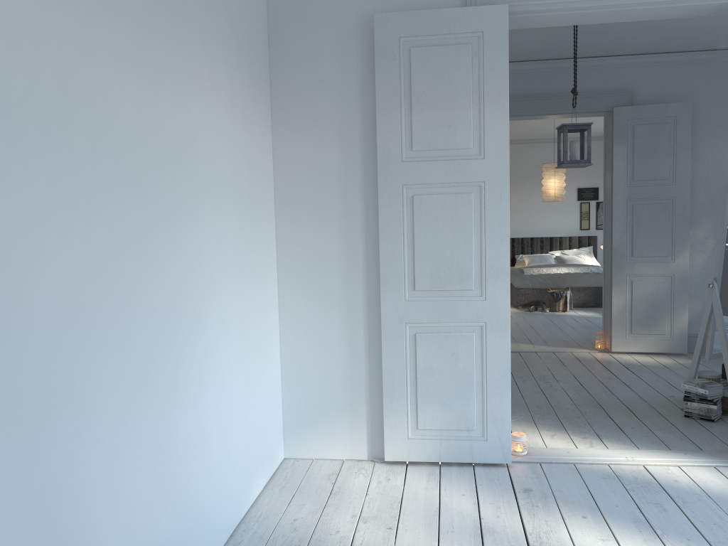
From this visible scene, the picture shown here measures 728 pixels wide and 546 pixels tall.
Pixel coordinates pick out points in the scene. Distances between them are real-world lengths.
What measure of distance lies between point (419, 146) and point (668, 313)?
12.8 ft

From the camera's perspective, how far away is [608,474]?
125 inches

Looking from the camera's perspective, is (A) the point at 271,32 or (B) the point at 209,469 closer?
(B) the point at 209,469

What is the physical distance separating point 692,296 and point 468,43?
4.14 meters

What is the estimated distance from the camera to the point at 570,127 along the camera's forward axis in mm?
4787

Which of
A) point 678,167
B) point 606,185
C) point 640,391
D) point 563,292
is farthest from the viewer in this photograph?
point 563,292

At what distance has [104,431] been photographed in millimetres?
1678

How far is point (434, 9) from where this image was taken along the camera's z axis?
10.3 ft

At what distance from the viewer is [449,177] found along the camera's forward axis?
3206mm

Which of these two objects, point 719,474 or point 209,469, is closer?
point 209,469

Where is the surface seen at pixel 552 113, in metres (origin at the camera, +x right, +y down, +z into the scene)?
(1.81, -1.64, 6.06)

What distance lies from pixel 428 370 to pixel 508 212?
912 mm

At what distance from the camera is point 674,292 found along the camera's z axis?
593cm

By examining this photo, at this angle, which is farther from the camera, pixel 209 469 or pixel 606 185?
pixel 606 185

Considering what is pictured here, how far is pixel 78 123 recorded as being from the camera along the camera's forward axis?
5.19 ft

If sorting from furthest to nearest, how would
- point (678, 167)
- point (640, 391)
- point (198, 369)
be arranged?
point (678, 167) > point (640, 391) > point (198, 369)

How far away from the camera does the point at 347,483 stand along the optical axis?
315 centimetres

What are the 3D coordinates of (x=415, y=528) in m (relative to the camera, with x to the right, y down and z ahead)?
(0.22, 1.03, 2.66)

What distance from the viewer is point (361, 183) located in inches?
131

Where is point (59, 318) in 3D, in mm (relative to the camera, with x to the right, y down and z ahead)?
(-721, 81, 1491)

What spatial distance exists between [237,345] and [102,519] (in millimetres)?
1158

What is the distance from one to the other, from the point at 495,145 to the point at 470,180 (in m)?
0.21

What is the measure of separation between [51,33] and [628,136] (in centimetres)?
554
